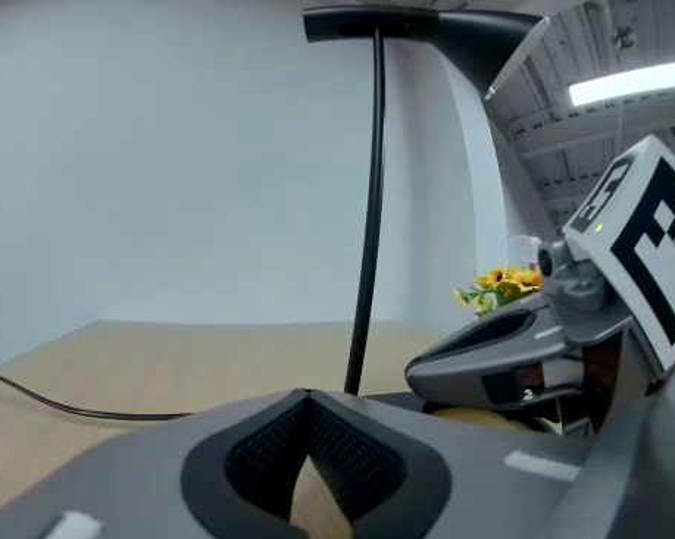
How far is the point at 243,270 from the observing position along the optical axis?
0.600m

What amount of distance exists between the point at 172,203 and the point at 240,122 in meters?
0.352

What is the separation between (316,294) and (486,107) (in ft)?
10.530

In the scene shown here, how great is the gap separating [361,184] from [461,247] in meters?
0.561

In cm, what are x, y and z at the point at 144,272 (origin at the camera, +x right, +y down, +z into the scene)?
(-50.1, 0.3, 45.5)

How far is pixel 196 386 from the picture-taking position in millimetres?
197

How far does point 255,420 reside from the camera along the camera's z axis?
0.224ft

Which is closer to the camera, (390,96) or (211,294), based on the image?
(211,294)

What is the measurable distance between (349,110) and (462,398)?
1107mm

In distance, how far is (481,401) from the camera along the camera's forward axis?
10.5 centimetres

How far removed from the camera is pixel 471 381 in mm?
108

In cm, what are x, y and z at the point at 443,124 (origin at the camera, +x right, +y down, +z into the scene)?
(63.3, -84.5, 112.9)

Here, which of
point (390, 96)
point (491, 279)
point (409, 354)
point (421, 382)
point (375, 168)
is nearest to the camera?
point (421, 382)

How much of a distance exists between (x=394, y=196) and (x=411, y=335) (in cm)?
66.6

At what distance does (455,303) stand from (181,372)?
1.072m

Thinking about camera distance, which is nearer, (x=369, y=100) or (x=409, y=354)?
(x=409, y=354)

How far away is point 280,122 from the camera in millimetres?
692

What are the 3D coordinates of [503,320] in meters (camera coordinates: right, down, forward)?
(0.113, 0.033, 0.132)

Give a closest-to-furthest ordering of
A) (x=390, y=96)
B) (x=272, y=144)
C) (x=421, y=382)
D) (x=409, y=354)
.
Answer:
1. (x=421, y=382)
2. (x=409, y=354)
3. (x=272, y=144)
4. (x=390, y=96)

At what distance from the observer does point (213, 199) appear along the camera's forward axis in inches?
22.15

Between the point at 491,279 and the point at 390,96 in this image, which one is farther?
the point at 390,96

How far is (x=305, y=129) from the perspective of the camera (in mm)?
748

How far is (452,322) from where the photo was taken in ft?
3.226
